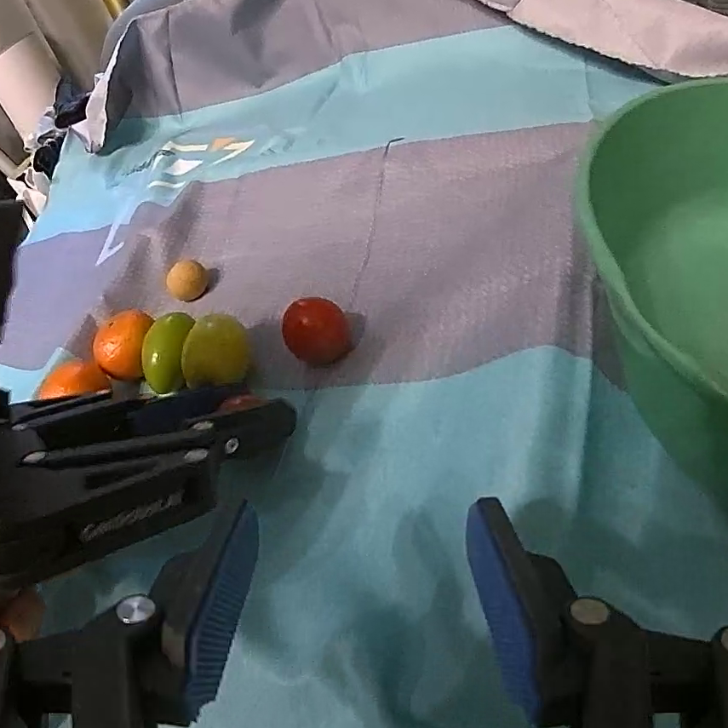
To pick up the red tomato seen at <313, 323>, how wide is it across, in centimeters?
3.1 cm
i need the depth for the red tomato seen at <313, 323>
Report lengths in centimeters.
23.1 cm
